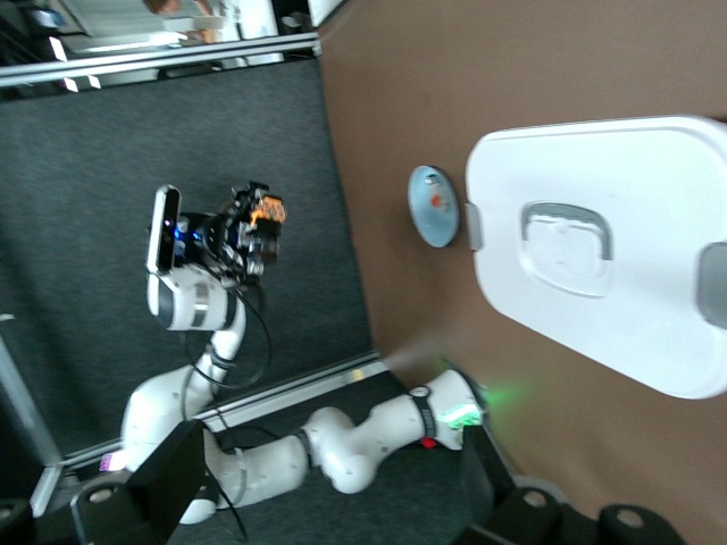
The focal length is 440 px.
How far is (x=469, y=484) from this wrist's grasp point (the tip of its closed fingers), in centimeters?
5.1

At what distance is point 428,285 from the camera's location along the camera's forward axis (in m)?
1.144

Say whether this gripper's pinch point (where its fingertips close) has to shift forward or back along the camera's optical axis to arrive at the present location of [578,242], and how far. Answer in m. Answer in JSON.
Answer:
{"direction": "forward", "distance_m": 0.266}

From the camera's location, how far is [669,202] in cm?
33.3

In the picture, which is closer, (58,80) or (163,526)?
(163,526)

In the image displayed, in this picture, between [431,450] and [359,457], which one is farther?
[431,450]

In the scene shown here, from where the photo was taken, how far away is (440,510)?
42.45 inches

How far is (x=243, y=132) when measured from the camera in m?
1.480

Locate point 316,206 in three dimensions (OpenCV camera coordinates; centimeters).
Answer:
(-18.5, -25.3, 162.4)

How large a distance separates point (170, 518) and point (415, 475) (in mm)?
1195

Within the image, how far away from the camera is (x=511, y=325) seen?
2.773ft

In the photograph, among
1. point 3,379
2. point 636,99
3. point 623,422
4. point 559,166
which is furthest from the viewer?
point 3,379

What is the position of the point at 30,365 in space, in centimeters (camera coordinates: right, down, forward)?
(-113.2, 30.4, 146.4)

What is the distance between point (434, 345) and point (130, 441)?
758 millimetres

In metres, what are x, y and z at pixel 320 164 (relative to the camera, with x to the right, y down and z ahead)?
(-0.165, -0.401, 1.590)

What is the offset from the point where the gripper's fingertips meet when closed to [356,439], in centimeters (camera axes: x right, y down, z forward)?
(-1.2, 30.4, 80.1)

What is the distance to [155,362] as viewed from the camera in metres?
1.588

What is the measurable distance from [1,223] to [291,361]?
1.049 meters

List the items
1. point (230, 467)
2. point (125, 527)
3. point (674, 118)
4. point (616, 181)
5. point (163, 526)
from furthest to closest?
point (230, 467) → point (616, 181) → point (674, 118) → point (163, 526) → point (125, 527)

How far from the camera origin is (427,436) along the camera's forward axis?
1062mm

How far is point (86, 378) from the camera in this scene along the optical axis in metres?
1.532

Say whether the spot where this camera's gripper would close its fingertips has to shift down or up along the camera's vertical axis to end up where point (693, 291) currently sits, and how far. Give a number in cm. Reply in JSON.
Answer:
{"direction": "up", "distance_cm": 4.7}

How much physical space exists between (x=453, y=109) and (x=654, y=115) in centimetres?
40.5

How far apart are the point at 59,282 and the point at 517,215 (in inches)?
59.17

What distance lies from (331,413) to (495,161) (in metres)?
0.776

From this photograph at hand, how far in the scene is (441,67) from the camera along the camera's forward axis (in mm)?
831
